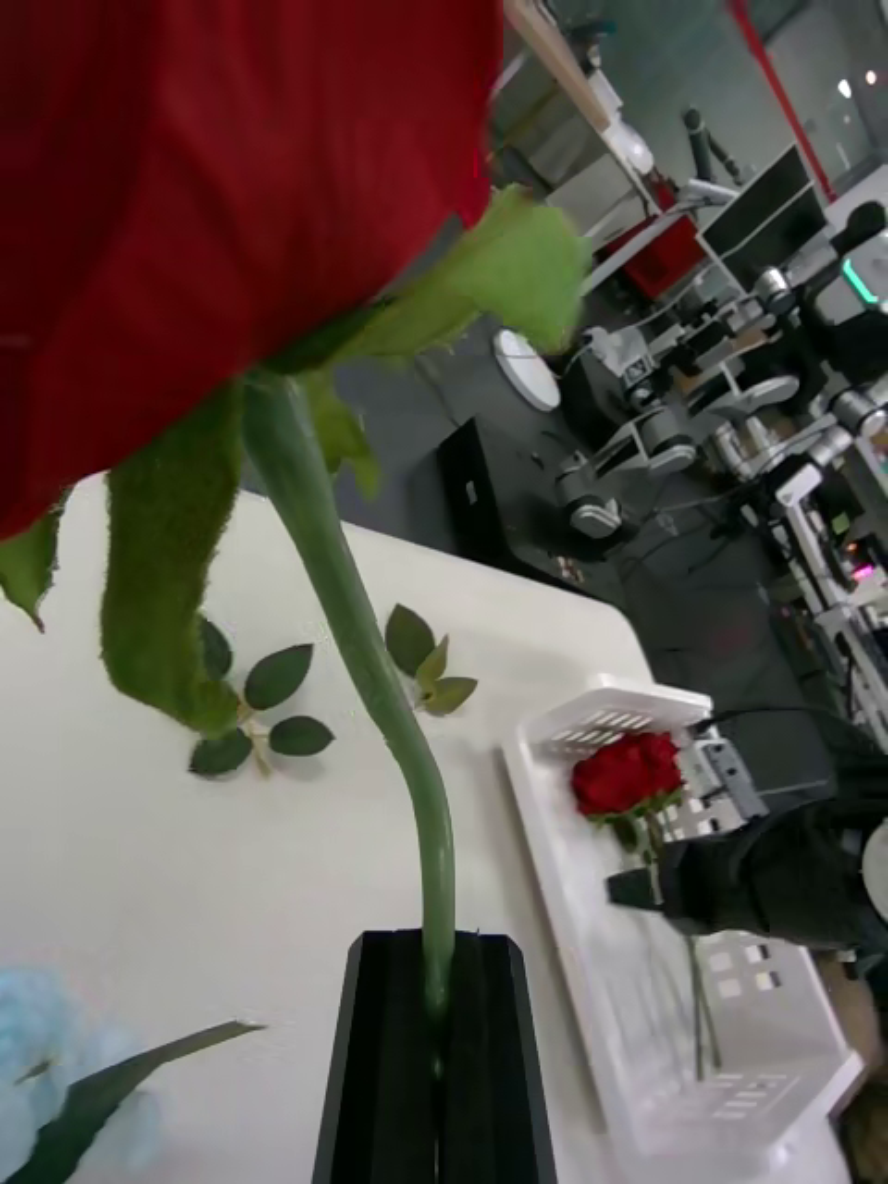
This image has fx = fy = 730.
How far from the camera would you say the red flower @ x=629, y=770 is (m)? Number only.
0.700
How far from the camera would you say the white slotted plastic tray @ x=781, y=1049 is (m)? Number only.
0.675
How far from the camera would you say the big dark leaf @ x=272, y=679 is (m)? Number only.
0.496
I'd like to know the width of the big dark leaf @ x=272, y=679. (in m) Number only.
0.030
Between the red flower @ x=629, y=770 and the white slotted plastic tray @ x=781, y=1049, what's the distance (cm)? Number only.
29.5
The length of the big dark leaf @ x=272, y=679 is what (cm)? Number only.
5.8
